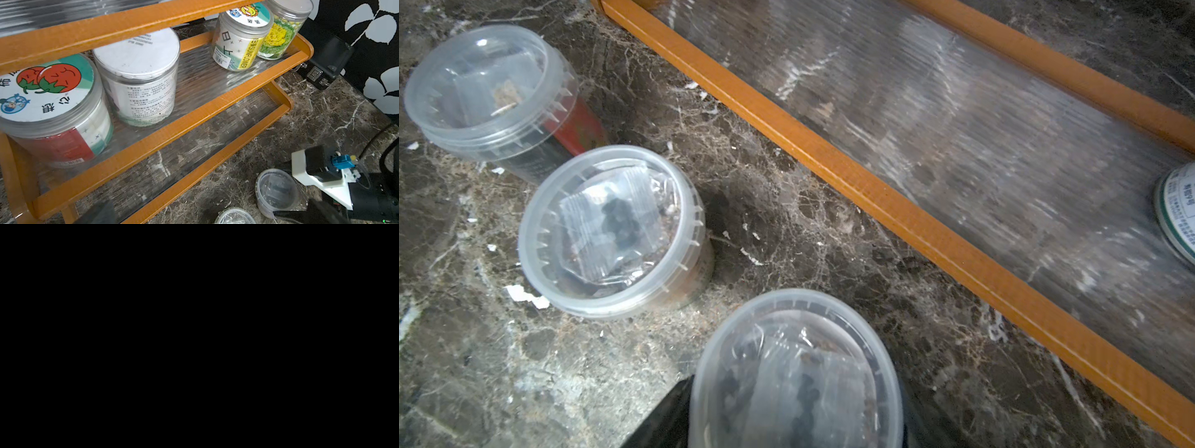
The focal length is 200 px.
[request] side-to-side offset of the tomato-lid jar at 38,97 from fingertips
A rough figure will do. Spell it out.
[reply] Left: fourteen centimetres.
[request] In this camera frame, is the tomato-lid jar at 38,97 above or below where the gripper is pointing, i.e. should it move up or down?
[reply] Up.
